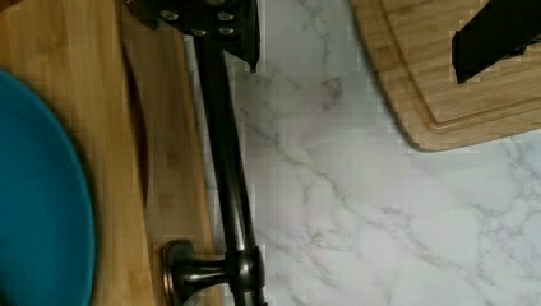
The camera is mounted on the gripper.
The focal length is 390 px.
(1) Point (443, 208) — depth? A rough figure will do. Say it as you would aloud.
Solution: thirty-four centimetres
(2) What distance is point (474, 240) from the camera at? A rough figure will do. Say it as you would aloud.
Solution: thirty-three centimetres
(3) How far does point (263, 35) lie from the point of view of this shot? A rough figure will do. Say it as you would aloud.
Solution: thirty-eight centimetres
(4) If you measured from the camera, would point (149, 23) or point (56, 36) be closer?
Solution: point (56, 36)
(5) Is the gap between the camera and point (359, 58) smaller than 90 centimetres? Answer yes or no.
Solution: yes
